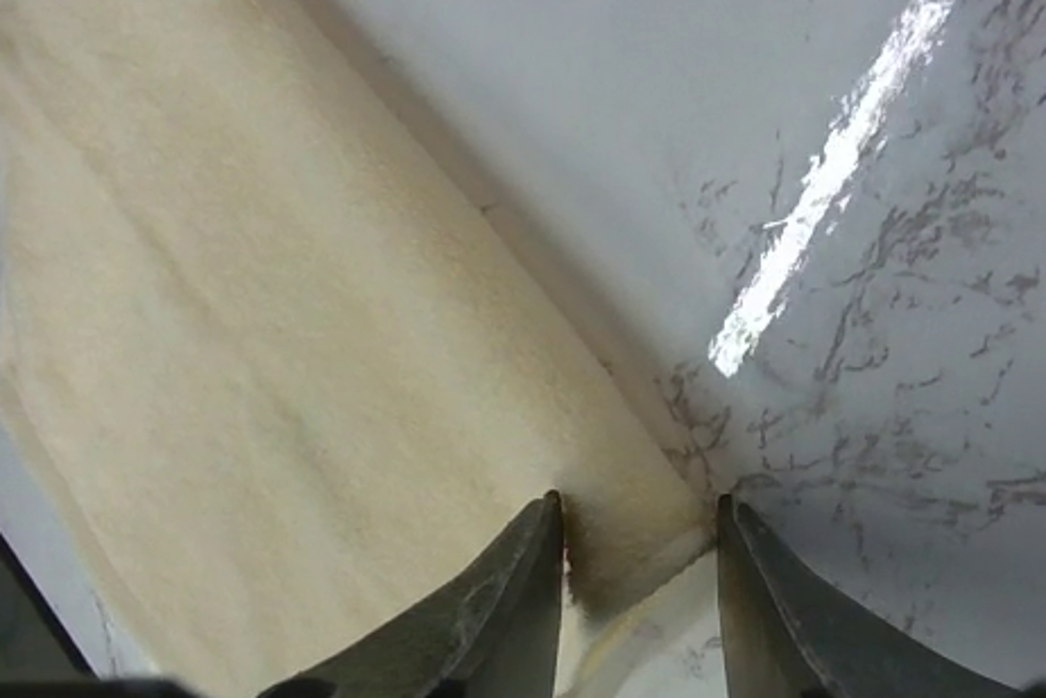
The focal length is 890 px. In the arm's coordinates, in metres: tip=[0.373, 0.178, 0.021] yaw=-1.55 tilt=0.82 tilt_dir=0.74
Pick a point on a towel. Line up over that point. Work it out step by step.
Towel: pixel (245, 311)
Going straight down, the gripper lands at: (649, 521)
Offset right in the image ≈ -0.119 m
Offset up in the image ≈ 0.024 m
Image right, in the arm's axes = (cos(yaw), sin(yaw)) = (cos(-1.55), sin(-1.55)) = (0.021, -1.000)
Image up, in the arm's axes = (-sin(yaw), cos(yaw)) = (1.000, 0.021)
Move = offset right × image right + offset up × image up = -0.119 × (0.021, -1.000) + 0.024 × (1.000, 0.021) = (0.022, 0.120) m
Goal = tip + move = (0.373, 0.178) + (0.022, 0.120) = (0.395, 0.298) m
Length of the move = √(0.022² + 0.120²) = 0.122 m
Lined up to begin with (within 0.02 m)? 0.122 ≥ 0.02, so no
